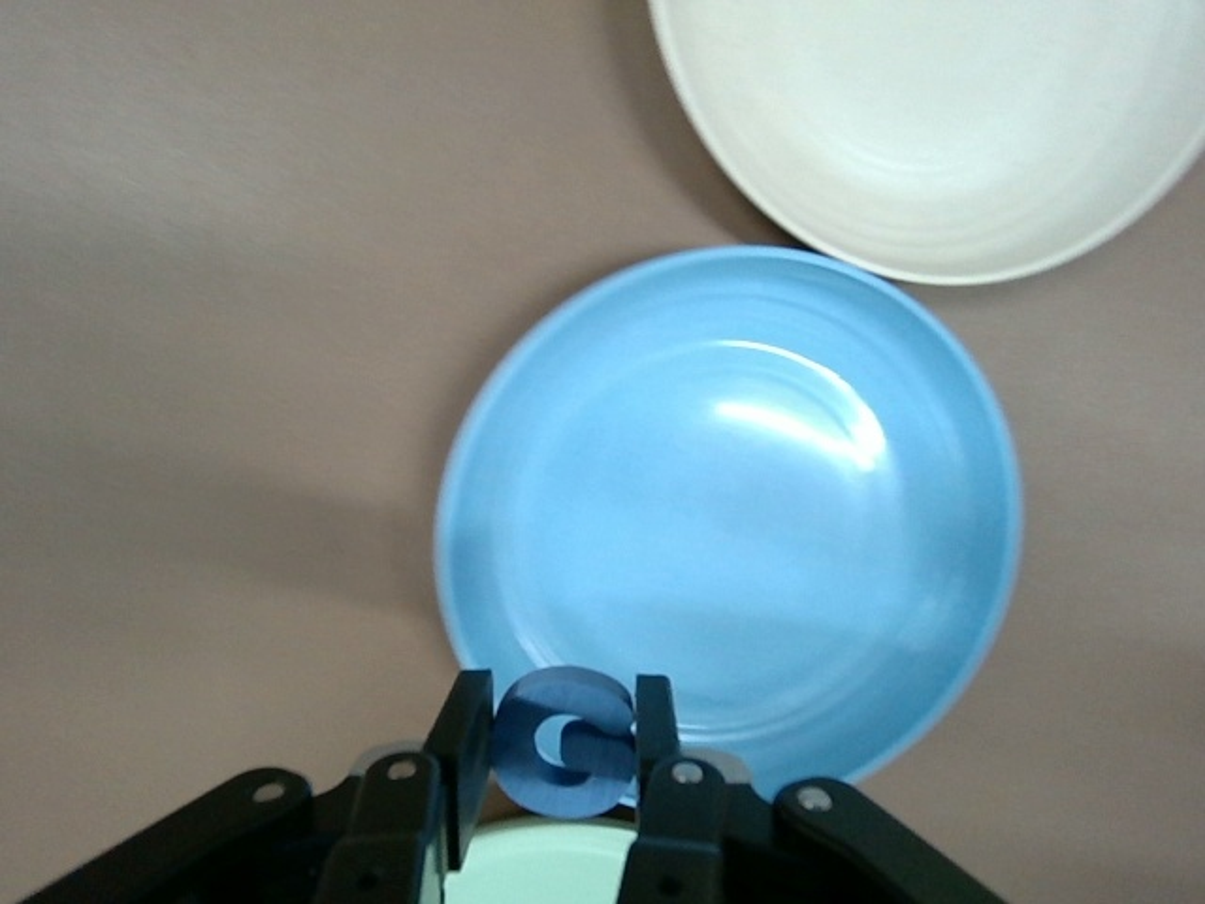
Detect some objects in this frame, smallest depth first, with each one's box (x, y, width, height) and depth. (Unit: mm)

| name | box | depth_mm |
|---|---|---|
| white plate | [651, 0, 554, 284] | 247 |
| blue plate | [437, 247, 585, 550] | 262 |
| light green plate | [444, 819, 192, 85] | 274 |

